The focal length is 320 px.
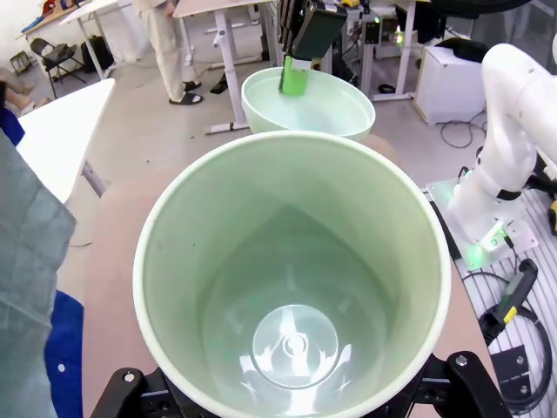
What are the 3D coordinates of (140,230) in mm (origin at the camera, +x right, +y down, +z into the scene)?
(-242, 29, 524)

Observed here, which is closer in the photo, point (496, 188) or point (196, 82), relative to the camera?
point (496, 188)

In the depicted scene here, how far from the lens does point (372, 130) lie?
199.0cm

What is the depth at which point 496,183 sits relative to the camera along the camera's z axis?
0.48m

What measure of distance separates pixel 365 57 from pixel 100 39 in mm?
3044

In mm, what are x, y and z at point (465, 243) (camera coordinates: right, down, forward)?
(411, 65, 603)

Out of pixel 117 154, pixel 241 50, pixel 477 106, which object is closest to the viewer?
pixel 477 106

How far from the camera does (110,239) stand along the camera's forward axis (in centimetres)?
51.8

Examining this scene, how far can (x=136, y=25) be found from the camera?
307.5 cm

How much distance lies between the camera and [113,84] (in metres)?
0.93

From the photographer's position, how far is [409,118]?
203.9 cm

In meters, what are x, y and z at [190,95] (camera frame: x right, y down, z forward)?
(-0.699, -0.952, 2.351)

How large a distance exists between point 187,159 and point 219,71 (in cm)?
114.3

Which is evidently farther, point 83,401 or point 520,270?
point 520,270

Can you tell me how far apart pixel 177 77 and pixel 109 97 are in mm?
1507

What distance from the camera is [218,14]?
1.48 metres

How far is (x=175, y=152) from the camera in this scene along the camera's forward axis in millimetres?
2045

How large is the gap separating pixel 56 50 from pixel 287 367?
13.654ft

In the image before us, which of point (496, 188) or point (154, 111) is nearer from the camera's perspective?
point (496, 188)

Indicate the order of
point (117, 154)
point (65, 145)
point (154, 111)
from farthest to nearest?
point (154, 111), point (117, 154), point (65, 145)

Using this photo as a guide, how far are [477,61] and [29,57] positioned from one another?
592.3 centimetres

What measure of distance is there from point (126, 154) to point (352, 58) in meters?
1.82

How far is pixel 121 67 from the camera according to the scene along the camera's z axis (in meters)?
3.11
